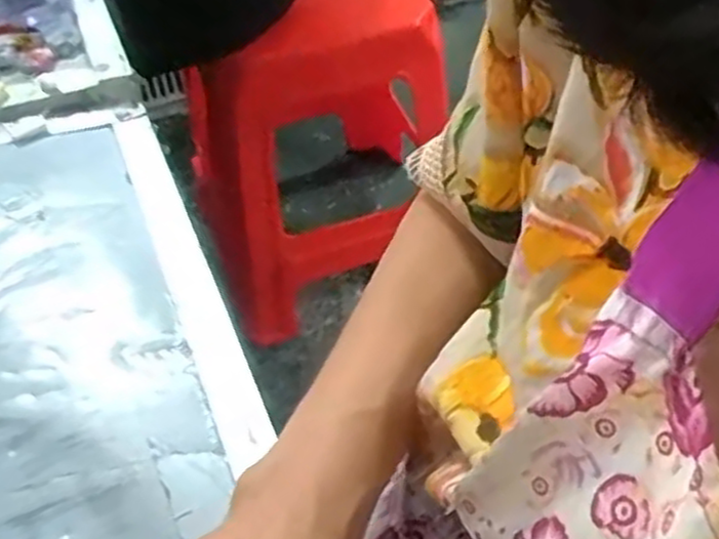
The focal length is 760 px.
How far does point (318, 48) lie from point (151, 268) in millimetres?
570

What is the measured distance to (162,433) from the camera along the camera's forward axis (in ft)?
1.211

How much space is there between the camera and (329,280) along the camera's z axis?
1.186 m

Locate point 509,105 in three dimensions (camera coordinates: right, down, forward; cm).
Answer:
(5.5, -6.1, 27.6)

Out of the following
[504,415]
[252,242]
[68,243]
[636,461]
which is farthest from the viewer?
[252,242]

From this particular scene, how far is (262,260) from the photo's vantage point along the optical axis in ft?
3.544

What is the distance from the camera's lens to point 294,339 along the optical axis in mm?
1187

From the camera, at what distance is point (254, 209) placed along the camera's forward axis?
1034 mm

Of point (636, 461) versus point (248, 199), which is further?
point (248, 199)

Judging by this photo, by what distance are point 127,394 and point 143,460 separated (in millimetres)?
41

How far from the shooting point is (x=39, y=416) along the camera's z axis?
37.5 cm

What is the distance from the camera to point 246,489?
28.5 centimetres

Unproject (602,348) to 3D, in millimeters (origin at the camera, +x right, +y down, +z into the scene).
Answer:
(63, 21, 194)

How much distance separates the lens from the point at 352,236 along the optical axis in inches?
44.68

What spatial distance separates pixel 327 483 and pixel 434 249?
128mm

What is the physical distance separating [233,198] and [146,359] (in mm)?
628

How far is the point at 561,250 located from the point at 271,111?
2.534 feet

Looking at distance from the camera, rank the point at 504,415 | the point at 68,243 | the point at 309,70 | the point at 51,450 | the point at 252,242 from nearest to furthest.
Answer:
the point at 504,415 < the point at 51,450 < the point at 68,243 < the point at 309,70 < the point at 252,242

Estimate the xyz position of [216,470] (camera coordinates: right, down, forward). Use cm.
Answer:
(-6.6, 9.3, 35.4)

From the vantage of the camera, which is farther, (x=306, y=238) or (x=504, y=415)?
(x=306, y=238)

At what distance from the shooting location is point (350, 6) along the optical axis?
95.6 cm

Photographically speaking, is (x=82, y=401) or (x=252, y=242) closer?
(x=82, y=401)

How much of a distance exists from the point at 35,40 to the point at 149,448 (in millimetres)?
360
